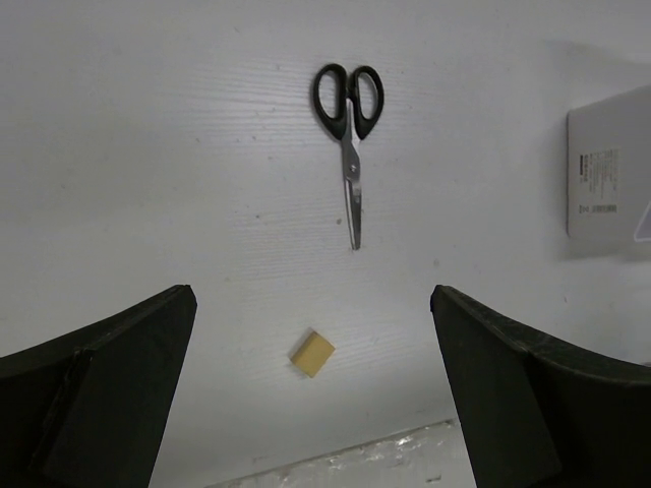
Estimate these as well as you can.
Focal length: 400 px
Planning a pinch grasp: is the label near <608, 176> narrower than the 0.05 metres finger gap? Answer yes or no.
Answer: yes
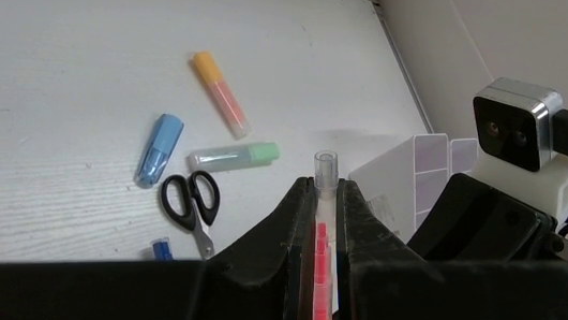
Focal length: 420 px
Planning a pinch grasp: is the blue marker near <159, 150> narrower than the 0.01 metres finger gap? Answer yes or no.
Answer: no
